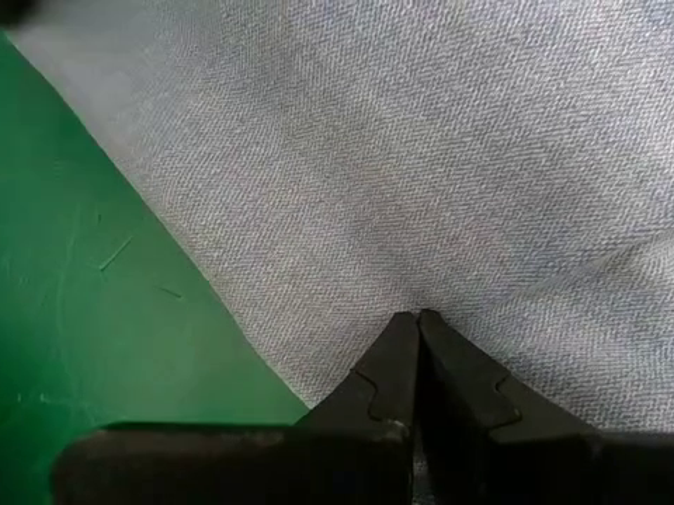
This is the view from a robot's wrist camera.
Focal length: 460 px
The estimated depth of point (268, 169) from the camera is 112 mm.
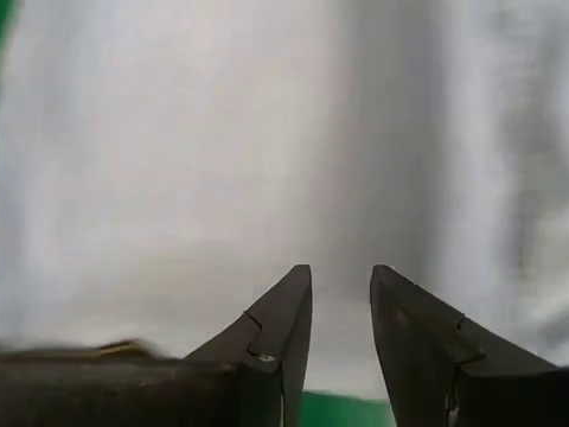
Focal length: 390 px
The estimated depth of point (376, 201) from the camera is 166 mm.
